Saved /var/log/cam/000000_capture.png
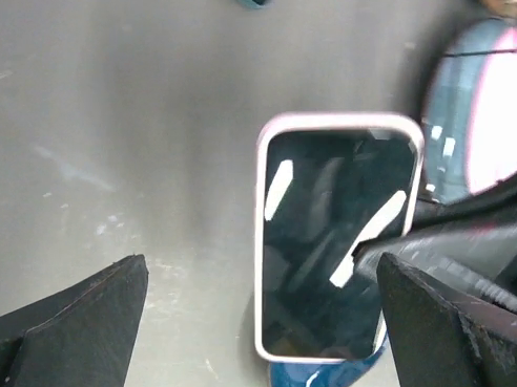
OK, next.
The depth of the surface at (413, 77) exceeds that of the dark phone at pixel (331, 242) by 205 mm.
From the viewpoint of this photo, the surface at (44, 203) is 250 mm away.
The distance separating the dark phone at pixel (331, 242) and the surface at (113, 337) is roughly 124 mm.
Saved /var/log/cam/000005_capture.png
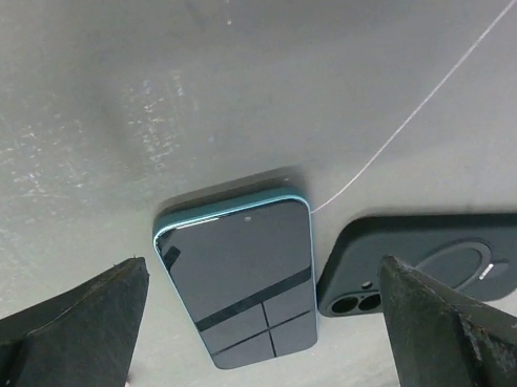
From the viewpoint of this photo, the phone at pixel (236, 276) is 207 mm away.
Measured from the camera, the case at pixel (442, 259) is 235 mm away.
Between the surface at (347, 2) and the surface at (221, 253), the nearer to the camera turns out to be the surface at (347, 2).
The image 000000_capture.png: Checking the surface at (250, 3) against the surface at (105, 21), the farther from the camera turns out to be the surface at (250, 3).
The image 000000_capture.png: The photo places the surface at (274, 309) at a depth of 225 mm.
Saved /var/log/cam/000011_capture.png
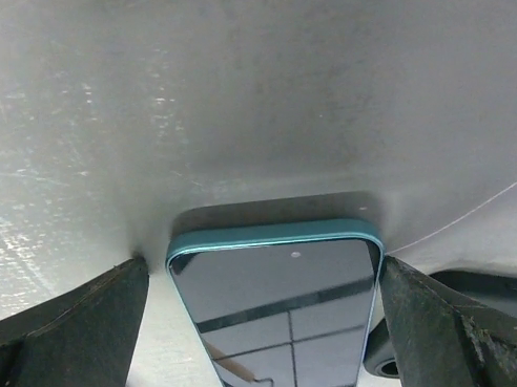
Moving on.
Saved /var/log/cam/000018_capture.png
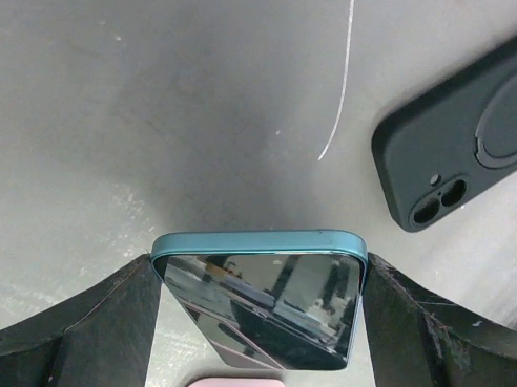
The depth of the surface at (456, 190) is 225 mm.
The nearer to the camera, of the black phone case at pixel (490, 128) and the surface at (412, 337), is the surface at (412, 337).
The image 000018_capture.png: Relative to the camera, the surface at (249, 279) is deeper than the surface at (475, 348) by 71 mm.
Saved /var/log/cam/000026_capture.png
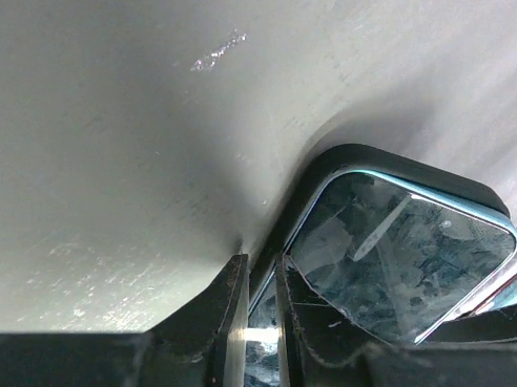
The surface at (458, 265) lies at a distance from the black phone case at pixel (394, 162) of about 52 mm.
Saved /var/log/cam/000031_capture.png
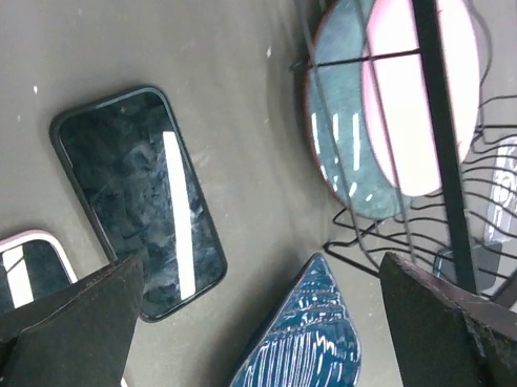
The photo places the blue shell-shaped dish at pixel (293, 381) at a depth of 355 mm.
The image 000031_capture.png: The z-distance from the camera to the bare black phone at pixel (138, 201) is 263 mm.
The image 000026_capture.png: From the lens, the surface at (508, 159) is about 239 mm away.
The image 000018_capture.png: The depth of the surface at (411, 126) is 189 mm.
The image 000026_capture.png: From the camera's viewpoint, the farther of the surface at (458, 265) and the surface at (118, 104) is the surface at (458, 265).
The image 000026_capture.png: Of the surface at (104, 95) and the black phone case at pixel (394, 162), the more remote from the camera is the black phone case at pixel (394, 162).
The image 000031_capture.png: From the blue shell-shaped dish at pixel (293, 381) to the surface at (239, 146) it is 211 mm.
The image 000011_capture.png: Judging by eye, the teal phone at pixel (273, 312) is 159 mm from the camera.
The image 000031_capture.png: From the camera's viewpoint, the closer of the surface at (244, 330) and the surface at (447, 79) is the surface at (447, 79).
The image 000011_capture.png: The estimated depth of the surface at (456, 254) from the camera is 150 mm.
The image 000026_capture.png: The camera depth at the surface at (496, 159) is 228 mm.
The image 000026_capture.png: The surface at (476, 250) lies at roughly 150 mm from the camera.
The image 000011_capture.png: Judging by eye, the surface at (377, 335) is 181 mm from the camera.
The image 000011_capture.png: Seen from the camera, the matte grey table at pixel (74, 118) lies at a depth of 106 mm.
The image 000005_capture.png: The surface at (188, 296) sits 210 mm from the camera.
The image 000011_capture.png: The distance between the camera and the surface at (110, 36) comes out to 93 mm.
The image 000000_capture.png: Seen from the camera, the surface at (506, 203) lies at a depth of 198 mm.
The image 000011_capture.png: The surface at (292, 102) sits 105 mm from the camera.
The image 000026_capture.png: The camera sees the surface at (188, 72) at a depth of 88 mm.
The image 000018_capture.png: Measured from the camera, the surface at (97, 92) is 144 mm away.
